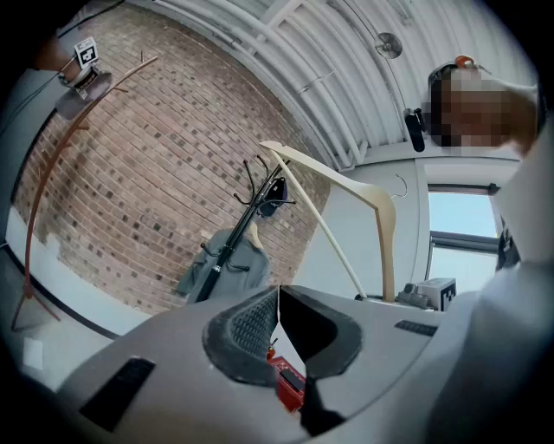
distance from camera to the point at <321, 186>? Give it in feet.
5.2 feet or so.
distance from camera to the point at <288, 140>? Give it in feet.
4.0 feet or so.
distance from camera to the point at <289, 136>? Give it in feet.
4.0 feet or so.
